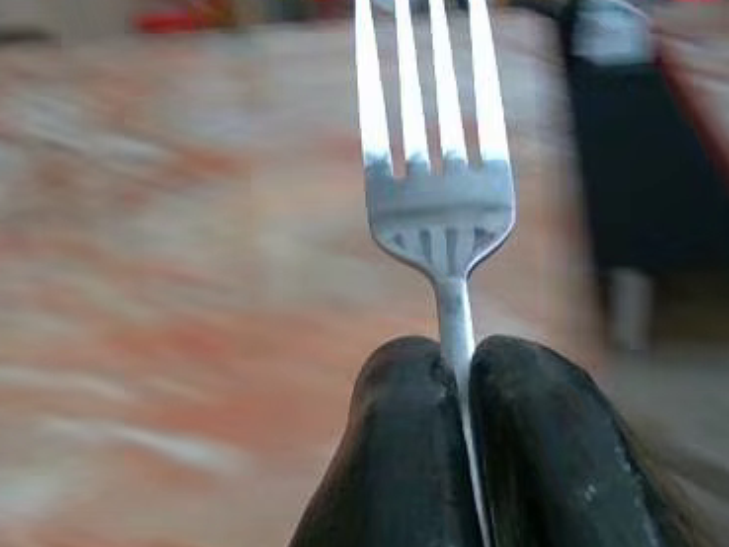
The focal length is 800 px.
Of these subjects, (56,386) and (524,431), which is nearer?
(524,431)

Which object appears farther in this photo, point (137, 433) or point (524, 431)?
point (137, 433)

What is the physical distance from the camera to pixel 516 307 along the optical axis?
33.2 cm

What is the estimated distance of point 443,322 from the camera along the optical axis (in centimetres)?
11.1

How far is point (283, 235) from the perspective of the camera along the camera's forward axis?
0.42 m

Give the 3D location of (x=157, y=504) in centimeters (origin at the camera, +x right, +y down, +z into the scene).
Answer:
(-6.6, 7.4, 25.3)

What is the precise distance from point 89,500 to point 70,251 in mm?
208

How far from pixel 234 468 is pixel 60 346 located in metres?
0.12

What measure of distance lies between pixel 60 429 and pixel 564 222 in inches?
9.95

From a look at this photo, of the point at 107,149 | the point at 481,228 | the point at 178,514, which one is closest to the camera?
the point at 481,228

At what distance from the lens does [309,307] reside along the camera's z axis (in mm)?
353

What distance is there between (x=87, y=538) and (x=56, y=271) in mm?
203

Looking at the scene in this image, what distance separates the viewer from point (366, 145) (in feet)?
0.45

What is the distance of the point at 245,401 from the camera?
0.30 meters

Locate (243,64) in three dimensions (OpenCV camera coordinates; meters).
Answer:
(-0.125, -0.217, 0.848)

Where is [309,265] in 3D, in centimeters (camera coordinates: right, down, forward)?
(-2.6, -0.3, 38.8)

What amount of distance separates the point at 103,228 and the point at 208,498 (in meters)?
0.25

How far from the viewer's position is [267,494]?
0.25 m

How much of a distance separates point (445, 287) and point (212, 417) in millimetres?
195

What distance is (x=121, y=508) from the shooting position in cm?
25.3

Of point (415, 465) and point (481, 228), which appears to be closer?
point (415, 465)

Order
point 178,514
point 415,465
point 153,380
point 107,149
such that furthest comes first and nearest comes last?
1. point 107,149
2. point 153,380
3. point 178,514
4. point 415,465

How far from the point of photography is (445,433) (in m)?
0.07
